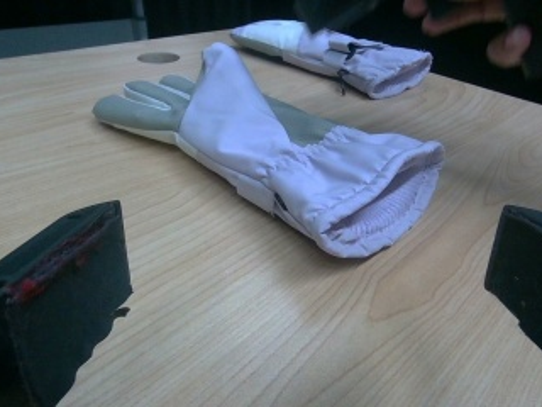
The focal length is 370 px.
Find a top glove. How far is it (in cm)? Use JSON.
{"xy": [381, 68], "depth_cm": 36.1}
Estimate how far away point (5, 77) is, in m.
0.361
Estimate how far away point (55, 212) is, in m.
0.198
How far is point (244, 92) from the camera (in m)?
0.238
